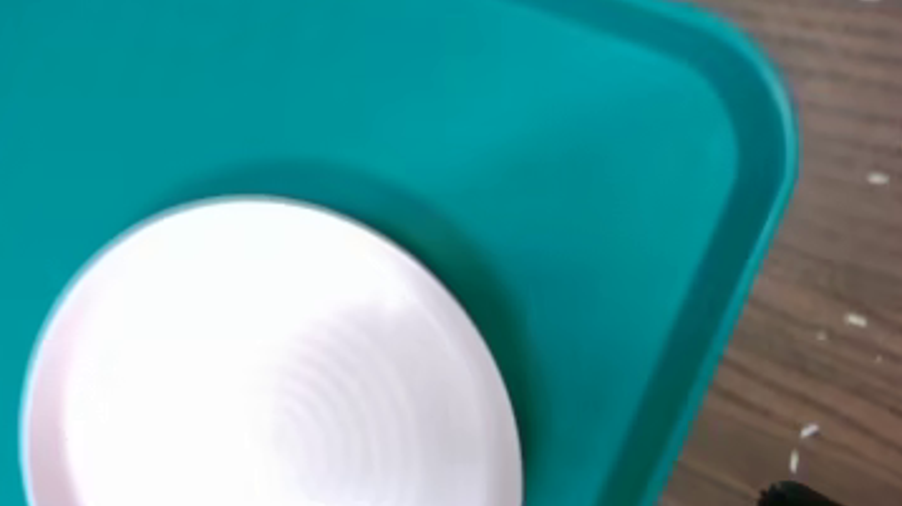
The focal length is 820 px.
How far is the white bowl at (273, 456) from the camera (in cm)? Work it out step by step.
Real span ≈ 18.6 cm
Opposite edges: (21, 440), (517, 440)
Span in pixels = 517 − 21 = 496 px
Distance from the camera = focal length × real span / span in pixels = 820 × 18.6 / 496 = 30.8 cm
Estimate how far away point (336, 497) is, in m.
0.303
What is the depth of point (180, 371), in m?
0.315
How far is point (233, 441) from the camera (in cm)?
31.2
